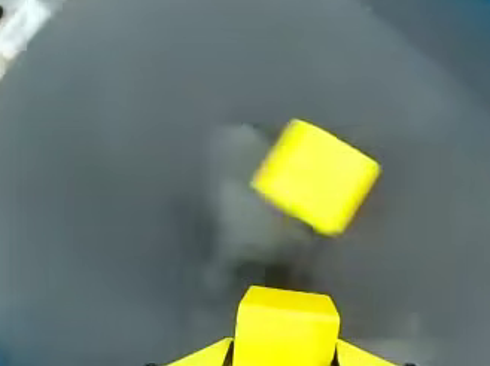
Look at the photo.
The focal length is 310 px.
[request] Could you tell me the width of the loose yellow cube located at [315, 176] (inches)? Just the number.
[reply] 1.5
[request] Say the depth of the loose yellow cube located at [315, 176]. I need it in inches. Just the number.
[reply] 4.2
